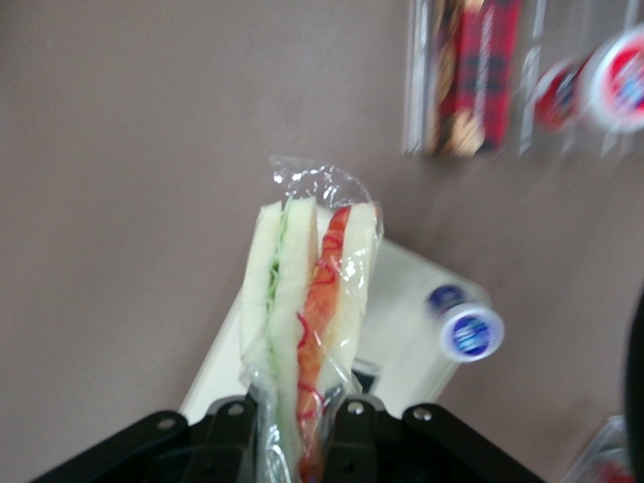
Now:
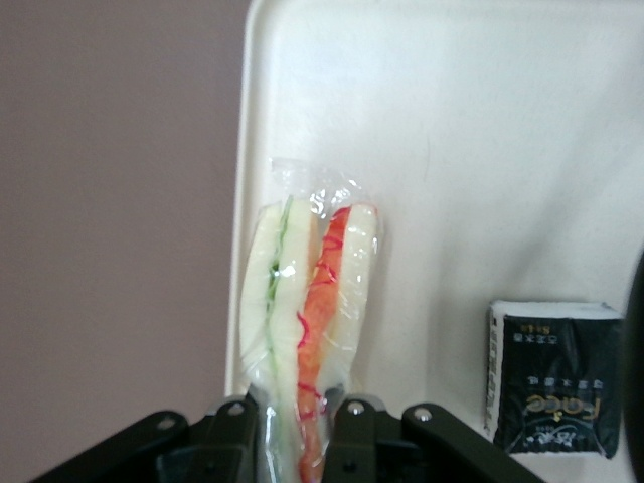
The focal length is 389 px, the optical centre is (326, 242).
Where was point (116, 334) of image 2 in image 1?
[158, 312]
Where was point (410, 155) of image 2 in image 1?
hidden
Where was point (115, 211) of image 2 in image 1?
[183, 257]
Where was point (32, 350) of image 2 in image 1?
[106, 304]
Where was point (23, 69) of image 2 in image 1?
[162, 178]
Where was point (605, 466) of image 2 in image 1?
hidden
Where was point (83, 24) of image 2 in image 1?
[202, 173]
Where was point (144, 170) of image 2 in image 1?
[205, 245]
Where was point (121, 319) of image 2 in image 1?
[164, 306]
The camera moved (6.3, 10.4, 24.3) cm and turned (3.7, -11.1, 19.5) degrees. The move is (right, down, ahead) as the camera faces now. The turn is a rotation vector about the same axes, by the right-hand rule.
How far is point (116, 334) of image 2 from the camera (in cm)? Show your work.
Match in image 1: (158, 312)
Lens distortion: small
With the camera's turn undone = (158, 312) rotated by (-3.7, 11.1, -19.5) degrees = (273, 371)
Disparity in x = 273 − 116 = 157 px
Pixels from centre = 273 − 326 = -53 px
Depth = (focal length × move right − pixels from centre × move ahead) / disparity = (389 × 6.3 − (-53) × 24.3) / 157 = (2450.7 − (-1287.9)) / 157 = 3738.6 / 157 = 23.8 cm
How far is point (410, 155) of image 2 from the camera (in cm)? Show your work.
Match in image 1: hidden, so can't triangulate
Depth by eye ≈ 19.0 cm
